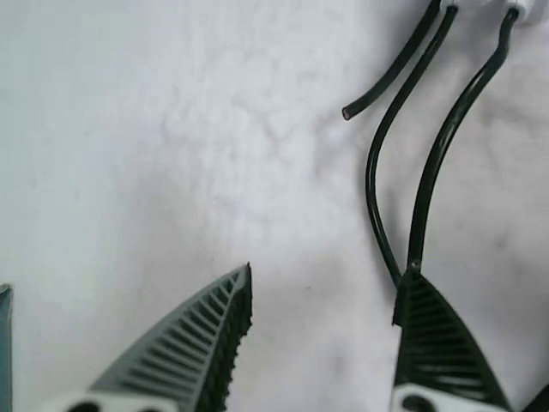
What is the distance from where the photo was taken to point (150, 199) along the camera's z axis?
18.1 cm

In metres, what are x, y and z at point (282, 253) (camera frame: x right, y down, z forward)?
(0.007, 0.021, 0.158)

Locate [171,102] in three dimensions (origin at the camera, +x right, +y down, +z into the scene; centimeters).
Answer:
(-4.6, -4.8, 19.0)

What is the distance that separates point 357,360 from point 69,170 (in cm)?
16.2

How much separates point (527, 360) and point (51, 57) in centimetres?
26.3

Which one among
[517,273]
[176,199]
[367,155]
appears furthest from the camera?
[176,199]

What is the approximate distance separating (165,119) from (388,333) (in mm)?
135

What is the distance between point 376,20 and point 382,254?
0.100 meters

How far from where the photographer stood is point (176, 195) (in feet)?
0.582

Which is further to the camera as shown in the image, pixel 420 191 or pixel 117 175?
pixel 117 175

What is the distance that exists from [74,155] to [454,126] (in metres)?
0.175

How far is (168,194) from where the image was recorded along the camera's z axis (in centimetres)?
17.9

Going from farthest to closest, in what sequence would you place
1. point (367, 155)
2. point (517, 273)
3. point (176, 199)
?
point (176, 199), point (367, 155), point (517, 273)

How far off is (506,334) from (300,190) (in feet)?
0.287

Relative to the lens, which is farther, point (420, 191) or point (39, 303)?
point (39, 303)

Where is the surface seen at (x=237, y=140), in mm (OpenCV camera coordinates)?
(-13, -27, 175)

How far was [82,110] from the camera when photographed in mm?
205

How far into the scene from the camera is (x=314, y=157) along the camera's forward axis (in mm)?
163

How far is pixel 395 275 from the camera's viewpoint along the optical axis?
0.142 metres

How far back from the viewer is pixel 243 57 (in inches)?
7.22

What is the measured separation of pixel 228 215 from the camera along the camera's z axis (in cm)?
16.8

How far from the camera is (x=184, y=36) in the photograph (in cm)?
19.6
